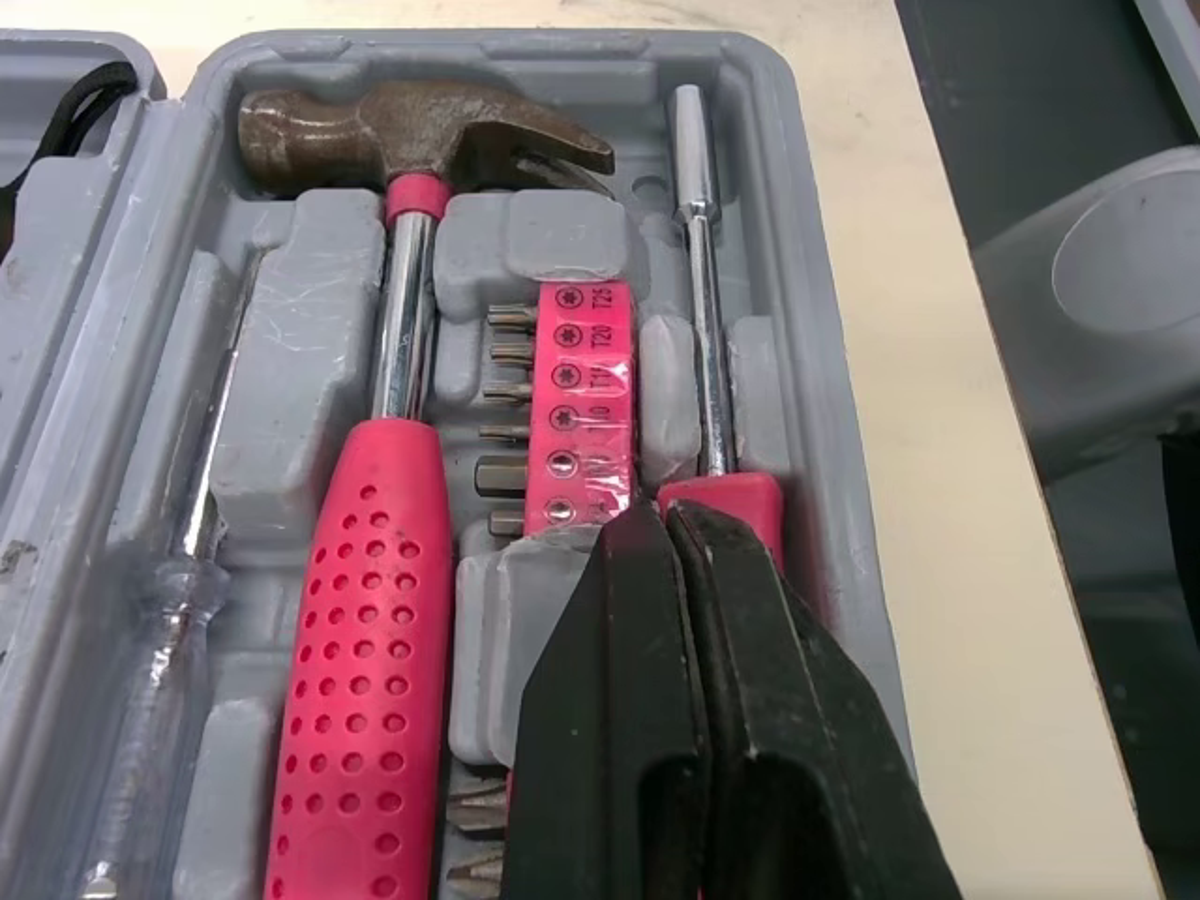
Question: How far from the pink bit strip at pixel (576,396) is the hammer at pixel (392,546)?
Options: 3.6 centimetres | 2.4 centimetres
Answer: 3.6 centimetres

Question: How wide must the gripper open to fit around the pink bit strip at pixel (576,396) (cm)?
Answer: 1.6 centimetres

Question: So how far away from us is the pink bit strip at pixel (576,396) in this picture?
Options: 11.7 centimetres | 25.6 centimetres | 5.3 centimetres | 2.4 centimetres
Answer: 11.7 centimetres

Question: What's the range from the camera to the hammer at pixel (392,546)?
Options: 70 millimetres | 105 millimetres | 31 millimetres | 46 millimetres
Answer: 105 millimetres

